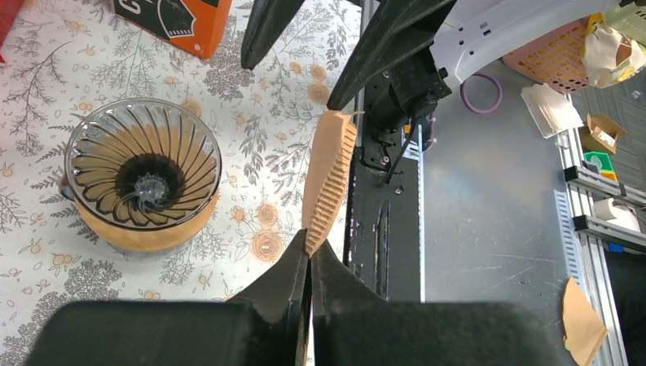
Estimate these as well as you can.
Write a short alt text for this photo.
A robot gripper holding a folded paper coffee filter near a clear ribbed dripper on a floral tablecloth.

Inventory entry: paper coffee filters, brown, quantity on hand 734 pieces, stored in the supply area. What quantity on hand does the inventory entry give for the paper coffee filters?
734 pieces

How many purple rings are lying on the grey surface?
There is one purple ring on the grey surface.

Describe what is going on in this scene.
A dark gripper holds a folded brown paper filter above a table with a floral cloth. A ribbed clear coffee dripper with a wooden collar sits on the cloth, near an orange package. To the right are a white robot arm, a grey surface and assorted items such as a pink basket.

Which one is deeper in the image, the spot at (19, 261) or point (44, 37)?
Point (44, 37) is the more distant one.

